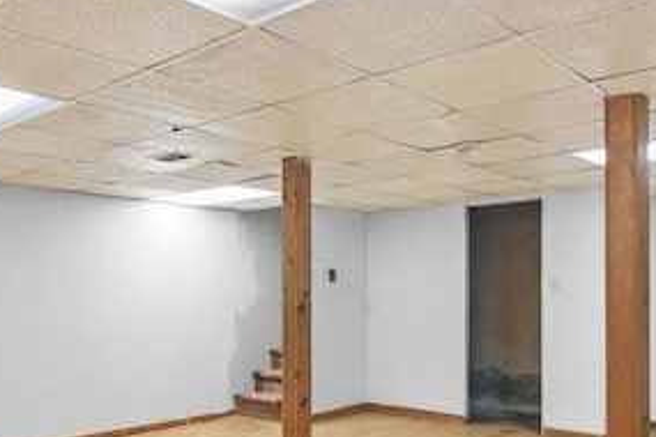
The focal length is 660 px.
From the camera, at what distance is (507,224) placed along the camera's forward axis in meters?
8.11

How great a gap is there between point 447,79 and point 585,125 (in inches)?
49.7

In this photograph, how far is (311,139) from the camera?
4363 millimetres

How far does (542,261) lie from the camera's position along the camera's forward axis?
7047 mm

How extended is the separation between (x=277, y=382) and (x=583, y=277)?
12.1 feet

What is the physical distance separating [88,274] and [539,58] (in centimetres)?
508

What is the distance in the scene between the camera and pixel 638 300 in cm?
312

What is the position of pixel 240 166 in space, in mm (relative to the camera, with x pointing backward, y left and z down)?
(-5288, 658, -367)

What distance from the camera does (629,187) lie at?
3177mm

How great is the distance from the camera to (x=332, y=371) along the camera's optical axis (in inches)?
303

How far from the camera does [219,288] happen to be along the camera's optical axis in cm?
763

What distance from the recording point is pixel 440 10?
2425 mm

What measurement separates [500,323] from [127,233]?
14.8 ft

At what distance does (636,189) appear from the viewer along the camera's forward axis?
125 inches

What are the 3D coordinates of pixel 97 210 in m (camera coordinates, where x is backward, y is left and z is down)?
(-6.73, 2.24, -0.03)

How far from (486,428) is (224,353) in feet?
10.2

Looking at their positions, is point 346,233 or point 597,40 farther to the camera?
point 346,233

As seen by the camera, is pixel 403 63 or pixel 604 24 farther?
pixel 403 63

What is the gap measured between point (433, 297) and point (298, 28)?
538 cm

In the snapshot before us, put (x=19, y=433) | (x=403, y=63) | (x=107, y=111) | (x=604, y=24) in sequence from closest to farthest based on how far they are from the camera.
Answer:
(x=604, y=24), (x=403, y=63), (x=107, y=111), (x=19, y=433)

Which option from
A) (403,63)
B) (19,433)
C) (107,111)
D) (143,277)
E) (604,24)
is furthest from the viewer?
(143,277)

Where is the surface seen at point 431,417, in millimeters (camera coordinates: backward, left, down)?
(-7287, -1216, 2319)

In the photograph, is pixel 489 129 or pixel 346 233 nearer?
pixel 489 129
